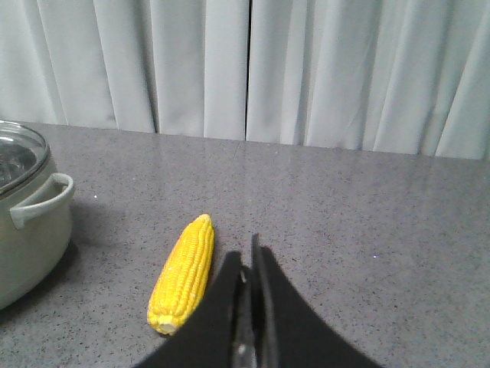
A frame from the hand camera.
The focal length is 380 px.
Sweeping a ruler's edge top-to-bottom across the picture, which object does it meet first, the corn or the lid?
The lid.

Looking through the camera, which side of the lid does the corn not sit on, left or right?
Left.

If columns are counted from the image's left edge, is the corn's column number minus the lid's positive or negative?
Positive.

